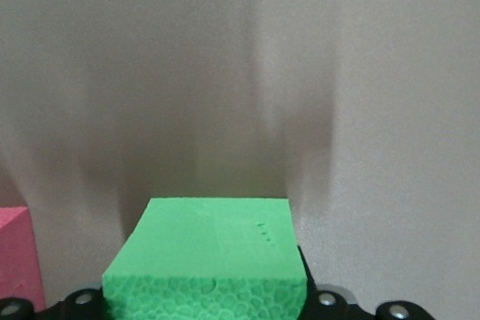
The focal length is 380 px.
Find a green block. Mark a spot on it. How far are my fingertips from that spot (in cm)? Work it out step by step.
Where the fingertips would meet: pixel (216, 277), depth: about 16.4 cm
Green block: pixel (204, 286), depth: about 10.5 cm
Forward = object depth - fingertip depth = 10.5 - 16.4 = -5.9 cm
Right of the fingertips: about 0.1 cm
Down from the fingertips: about -2.0 cm
Distance = sqrt(forward^2 + right^2 + down^2) = sqrt((-5.9)^2 + 0.1^2 + (-2.0)^2) = 6.2 cm
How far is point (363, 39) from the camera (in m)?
0.151
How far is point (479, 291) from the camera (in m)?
0.177
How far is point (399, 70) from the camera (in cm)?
15.4
